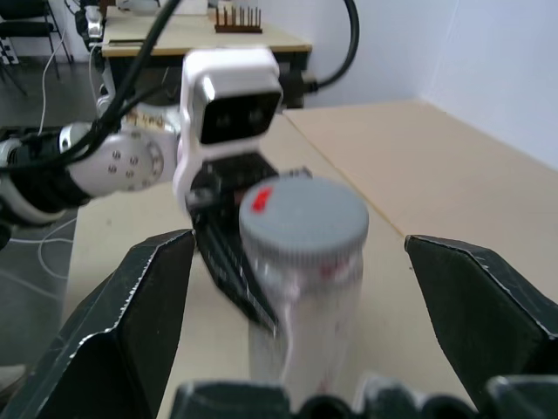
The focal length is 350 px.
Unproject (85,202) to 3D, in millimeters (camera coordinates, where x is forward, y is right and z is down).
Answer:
(270, -148, -6)

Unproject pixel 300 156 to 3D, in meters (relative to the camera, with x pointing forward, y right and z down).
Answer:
(0.580, 0.044, -0.089)

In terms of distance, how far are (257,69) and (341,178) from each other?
385 mm

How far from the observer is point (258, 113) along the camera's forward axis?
17.6cm

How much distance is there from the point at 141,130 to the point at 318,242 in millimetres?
184

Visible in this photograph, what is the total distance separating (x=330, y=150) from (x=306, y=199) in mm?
500

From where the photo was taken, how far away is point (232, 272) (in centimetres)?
14.1

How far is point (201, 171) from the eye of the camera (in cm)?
19.4

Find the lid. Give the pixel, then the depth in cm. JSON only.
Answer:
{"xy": [302, 223], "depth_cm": 11.3}

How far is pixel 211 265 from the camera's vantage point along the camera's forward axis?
0.157 meters

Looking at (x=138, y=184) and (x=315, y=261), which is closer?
(x=315, y=261)

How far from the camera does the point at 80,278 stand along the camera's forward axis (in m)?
0.344

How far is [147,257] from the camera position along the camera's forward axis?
74 millimetres

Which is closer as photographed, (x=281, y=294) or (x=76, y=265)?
(x=281, y=294)

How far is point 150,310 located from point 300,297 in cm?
5.8

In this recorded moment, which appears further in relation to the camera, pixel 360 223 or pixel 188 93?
pixel 188 93

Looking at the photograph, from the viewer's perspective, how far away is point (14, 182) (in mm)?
237

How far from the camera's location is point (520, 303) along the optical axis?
6.2cm
